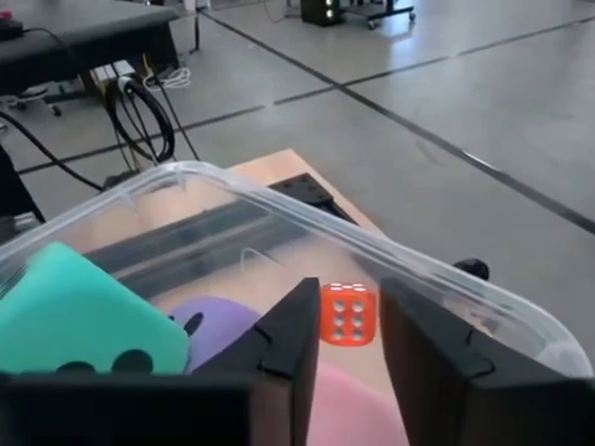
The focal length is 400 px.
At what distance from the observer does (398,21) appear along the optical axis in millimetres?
4187

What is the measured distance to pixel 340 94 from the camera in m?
2.883

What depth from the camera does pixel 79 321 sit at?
159mm

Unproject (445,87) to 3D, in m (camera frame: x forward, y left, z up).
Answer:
(2.844, -1.065, 0.975)

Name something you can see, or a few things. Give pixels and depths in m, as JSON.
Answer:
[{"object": "small orange die", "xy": [347, 314], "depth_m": 0.105}]

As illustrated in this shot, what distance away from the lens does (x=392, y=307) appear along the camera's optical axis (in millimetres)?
91

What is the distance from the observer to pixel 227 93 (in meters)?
3.071

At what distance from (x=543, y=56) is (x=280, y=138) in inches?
92.84

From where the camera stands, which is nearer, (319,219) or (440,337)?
(440,337)

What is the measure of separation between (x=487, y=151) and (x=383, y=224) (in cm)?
86.5

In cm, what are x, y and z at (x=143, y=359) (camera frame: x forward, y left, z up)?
(17.0, 6.5, -5.8)

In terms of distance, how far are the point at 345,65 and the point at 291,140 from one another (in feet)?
4.189

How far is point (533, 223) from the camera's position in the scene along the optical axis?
1.665m

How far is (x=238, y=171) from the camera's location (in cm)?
53.3

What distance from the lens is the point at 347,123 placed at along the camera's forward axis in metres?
2.529

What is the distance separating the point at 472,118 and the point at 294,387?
2.706 metres

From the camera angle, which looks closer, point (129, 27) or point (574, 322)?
point (129, 27)

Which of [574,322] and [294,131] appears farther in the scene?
[294,131]
